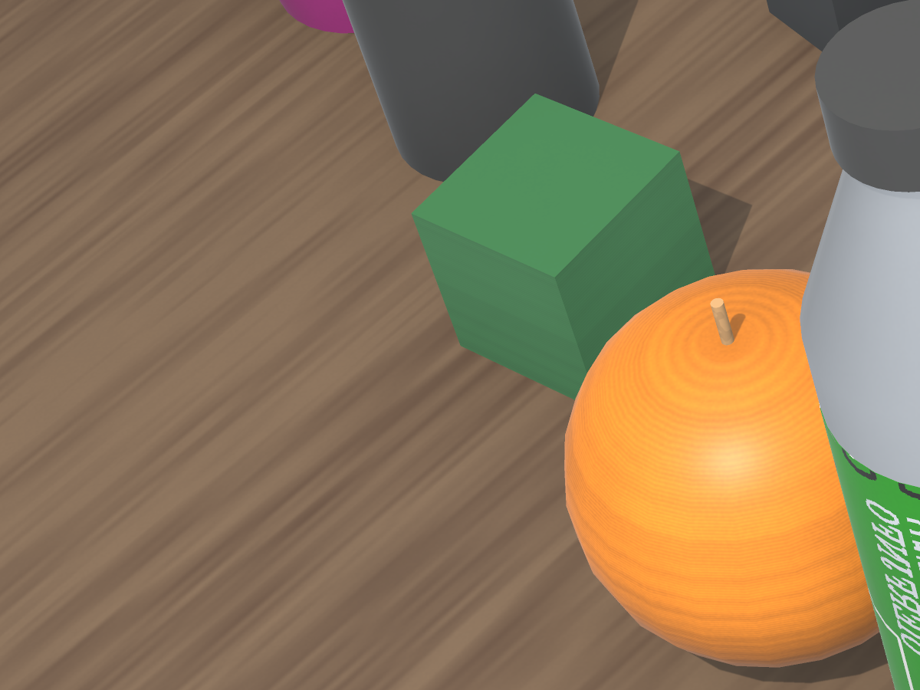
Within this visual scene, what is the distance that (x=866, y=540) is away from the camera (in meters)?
0.563

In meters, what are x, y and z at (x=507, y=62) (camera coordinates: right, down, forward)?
(0.011, -0.065, 0.749)

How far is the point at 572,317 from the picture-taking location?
0.692 metres

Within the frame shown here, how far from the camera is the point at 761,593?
1.994 ft

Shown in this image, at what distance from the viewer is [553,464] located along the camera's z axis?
0.704m

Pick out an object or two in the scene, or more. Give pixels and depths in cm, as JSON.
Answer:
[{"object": "block", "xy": [559, 240], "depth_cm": 69.0}]

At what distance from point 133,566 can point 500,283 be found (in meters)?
0.102

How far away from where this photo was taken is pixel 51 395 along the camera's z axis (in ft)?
2.496

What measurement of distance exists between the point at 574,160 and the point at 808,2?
91 millimetres

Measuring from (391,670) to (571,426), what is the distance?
0.075 metres

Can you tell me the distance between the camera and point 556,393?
2.359ft

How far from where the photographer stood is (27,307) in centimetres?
78.5

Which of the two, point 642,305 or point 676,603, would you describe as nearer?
point 676,603

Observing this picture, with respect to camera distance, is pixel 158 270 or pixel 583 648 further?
pixel 158 270

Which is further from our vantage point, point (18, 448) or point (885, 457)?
point (18, 448)

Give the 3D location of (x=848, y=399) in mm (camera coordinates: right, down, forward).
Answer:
(63, 9, 531)

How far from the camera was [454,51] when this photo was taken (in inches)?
29.28

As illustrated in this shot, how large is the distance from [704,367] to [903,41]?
118 millimetres
